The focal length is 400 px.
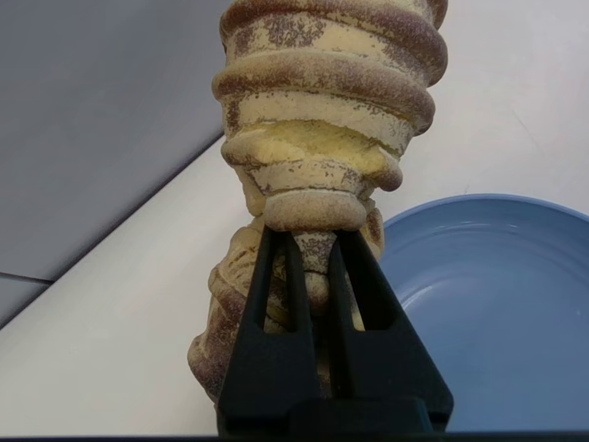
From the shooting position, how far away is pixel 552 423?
0.203 m

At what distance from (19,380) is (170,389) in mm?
92

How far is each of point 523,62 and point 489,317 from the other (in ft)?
0.553

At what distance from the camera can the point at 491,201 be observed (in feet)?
0.692

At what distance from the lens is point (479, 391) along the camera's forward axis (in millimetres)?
209

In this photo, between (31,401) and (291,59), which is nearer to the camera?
(291,59)

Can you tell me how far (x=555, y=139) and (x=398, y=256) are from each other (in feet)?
0.419

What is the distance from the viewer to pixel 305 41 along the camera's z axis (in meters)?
0.096

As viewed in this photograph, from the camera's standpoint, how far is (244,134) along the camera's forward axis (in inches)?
4.08

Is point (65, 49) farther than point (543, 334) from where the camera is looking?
No

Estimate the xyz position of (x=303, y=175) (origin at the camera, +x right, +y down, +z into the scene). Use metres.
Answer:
(0.002, -0.011, 0.099)

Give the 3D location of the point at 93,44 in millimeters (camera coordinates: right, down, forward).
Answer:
(-75, -65, 144)

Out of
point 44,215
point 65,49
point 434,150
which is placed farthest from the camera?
point 434,150

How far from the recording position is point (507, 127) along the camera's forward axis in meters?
0.252

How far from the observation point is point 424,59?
3.99 inches

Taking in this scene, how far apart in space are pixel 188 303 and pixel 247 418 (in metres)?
0.178

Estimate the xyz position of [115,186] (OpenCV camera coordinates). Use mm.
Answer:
(-100, -19, 217)

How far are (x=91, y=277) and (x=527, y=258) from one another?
0.831ft

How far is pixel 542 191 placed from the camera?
24.0cm

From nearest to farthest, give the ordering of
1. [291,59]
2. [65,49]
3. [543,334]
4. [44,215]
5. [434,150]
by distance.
[291,59] → [65,49] → [44,215] → [543,334] → [434,150]

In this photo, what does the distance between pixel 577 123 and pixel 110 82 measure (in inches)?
10.52

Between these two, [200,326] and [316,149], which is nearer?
[316,149]

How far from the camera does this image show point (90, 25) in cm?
13.7
